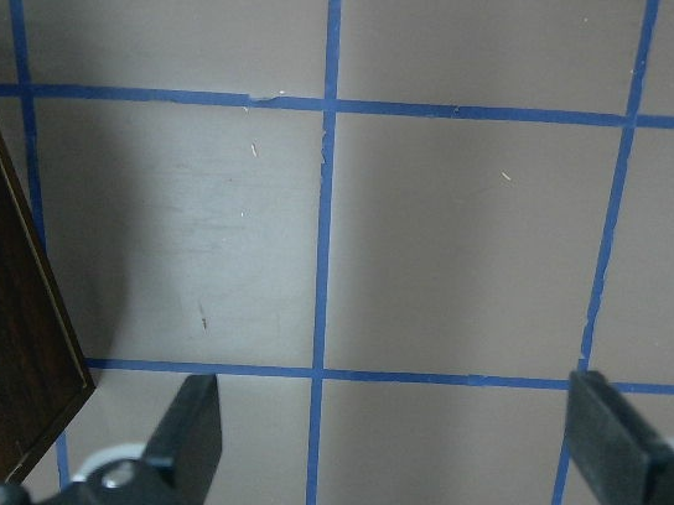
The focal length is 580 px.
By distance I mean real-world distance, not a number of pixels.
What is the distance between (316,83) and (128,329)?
0.886 ft

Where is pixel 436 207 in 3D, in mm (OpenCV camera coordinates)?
(82, -37, 476)

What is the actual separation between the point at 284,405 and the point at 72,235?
0.779 ft

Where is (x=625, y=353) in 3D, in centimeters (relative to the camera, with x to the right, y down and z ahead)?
(25.8, 9.1, 51.5)

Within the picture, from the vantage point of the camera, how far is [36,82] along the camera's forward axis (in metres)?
0.451

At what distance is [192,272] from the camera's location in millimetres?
500

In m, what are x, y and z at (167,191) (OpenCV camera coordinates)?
(-0.138, -0.050, 0.478)

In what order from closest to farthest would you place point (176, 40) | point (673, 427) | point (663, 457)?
point (663, 457) → point (176, 40) → point (673, 427)

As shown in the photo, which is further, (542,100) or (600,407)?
(542,100)

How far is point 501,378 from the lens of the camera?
52.5 centimetres

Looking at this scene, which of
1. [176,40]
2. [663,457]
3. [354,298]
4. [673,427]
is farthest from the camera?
[673,427]

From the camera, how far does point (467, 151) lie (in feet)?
1.514

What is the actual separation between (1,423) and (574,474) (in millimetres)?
493

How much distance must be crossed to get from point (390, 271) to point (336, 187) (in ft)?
0.284

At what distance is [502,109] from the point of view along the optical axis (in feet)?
1.477

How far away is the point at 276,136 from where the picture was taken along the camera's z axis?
0.462 meters

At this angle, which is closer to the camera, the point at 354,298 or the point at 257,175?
the point at 257,175

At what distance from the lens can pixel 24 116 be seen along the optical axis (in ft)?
1.507

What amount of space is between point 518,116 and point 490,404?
0.854ft

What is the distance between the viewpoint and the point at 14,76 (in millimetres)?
450

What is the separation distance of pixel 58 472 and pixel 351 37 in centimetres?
48.4

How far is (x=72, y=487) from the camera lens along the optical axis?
0.105 meters

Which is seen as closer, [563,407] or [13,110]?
[13,110]
